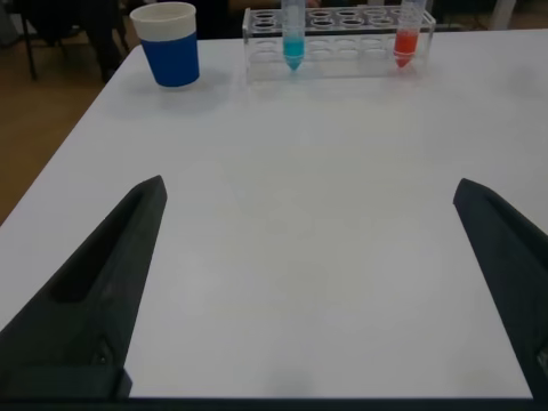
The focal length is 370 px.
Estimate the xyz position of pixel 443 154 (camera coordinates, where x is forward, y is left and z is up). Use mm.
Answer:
(365, -171, 51)

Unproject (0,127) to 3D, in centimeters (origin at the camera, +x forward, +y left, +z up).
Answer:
(187.1, 137.9, 39.5)

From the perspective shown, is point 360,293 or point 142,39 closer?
point 360,293

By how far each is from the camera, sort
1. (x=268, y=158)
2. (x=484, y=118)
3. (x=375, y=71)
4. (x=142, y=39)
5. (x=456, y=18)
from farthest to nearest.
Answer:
(x=456, y=18) → (x=375, y=71) → (x=142, y=39) → (x=484, y=118) → (x=268, y=158)

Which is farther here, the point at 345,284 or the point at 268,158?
the point at 268,158

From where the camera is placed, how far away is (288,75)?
1.667 feet

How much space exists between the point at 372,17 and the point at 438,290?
0.398 metres

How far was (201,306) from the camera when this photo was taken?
0.253 m

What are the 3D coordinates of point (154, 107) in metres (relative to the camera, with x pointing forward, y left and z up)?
(0.456, 0.147, 0.120)

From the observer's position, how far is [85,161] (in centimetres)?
38.1

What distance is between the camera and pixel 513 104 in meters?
0.431

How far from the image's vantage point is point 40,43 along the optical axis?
2682 mm

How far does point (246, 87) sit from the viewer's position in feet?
1.598

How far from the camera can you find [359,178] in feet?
1.128

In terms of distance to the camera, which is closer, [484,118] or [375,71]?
[484,118]

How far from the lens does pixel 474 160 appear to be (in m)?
0.357

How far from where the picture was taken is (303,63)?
518 millimetres

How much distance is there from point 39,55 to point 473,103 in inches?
116.65

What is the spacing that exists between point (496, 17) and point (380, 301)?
6.433ft

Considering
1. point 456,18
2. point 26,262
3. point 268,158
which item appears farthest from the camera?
point 456,18

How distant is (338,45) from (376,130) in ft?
0.701

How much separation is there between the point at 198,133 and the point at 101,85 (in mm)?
2080

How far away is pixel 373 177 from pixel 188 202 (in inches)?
6.75
